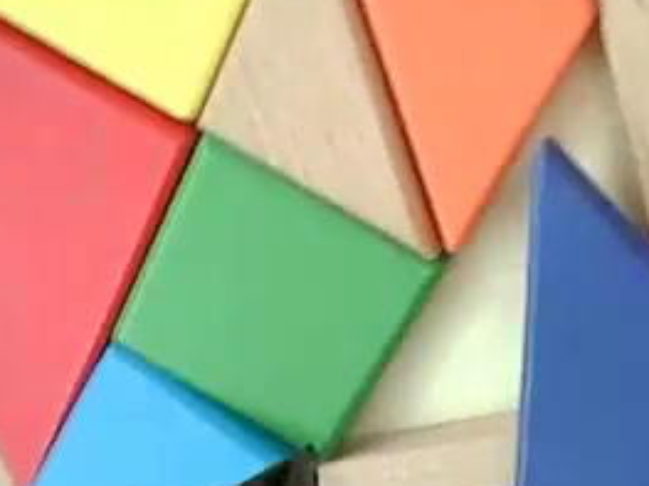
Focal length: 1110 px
Input: Spin the picture half a turn in its own plane. Which side of the light blue triangle at pixel <144, 440> is the green square on then, right or left?
Output: left
Input: In an unmirrored copy of the camera image, which side of the green square would the red triangle at pixel <23, 176> appear on: left or right?
Output: left
Input: If the arm carries something sideways from the light blue triangle at pixel <144, 440> to the red triangle at pixel <23, 176>, which direction does it move across the picture, right or left?
Output: left
